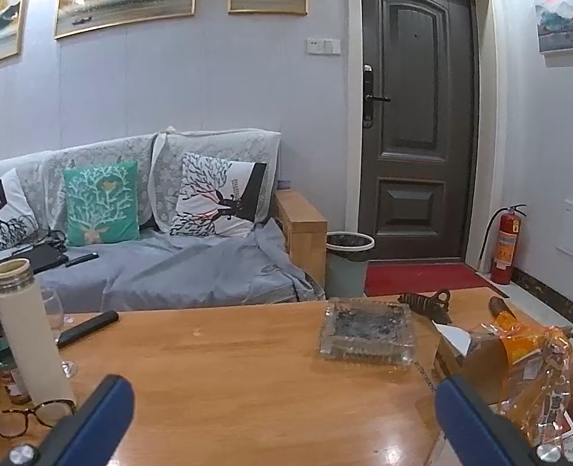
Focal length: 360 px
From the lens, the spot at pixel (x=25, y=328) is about 1 foot away.
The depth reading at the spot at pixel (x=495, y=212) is 7 feet.
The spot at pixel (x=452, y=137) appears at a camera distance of 7 feet.
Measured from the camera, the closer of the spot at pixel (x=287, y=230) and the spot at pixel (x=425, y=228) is the spot at pixel (x=287, y=230).
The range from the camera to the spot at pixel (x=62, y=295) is 4 feet.
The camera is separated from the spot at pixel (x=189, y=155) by 5 feet.
